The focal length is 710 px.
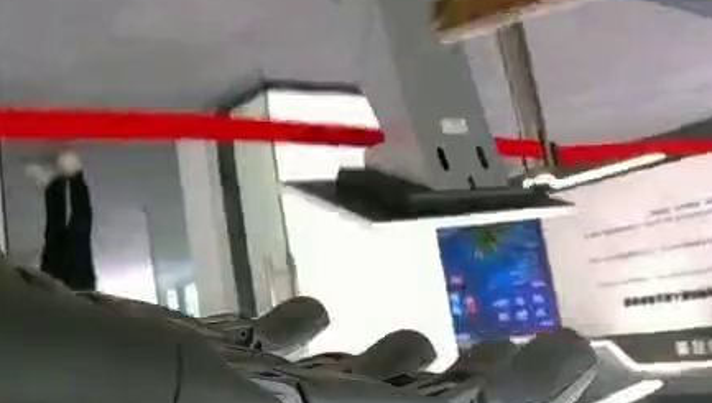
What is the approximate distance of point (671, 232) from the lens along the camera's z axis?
6.511 meters

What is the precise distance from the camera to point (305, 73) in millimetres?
3471

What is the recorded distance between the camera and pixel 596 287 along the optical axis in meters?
6.930

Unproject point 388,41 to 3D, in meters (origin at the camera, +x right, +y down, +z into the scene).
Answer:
(0.062, -0.292, 1.285)

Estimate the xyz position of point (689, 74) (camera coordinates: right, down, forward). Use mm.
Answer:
(2327, -882, 4759)

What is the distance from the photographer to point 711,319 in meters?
6.323

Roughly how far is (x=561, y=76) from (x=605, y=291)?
10.883 feet

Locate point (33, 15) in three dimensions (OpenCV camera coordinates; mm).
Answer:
(-1107, -644, 2496)

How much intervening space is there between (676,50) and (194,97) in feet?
9.212

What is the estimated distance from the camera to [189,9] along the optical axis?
2619mm

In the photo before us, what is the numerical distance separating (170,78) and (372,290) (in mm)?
1385

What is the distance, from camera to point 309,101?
3.714 meters

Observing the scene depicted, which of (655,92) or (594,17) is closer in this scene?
(594,17)

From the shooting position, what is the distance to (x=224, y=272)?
3.767 meters

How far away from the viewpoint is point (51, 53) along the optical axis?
280.9cm

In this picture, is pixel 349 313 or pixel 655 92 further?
pixel 655 92

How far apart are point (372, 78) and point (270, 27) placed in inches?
65.28

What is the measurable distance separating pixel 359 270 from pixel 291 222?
0.423 meters

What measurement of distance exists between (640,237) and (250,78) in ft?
15.386

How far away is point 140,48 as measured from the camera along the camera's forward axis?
9.492 feet
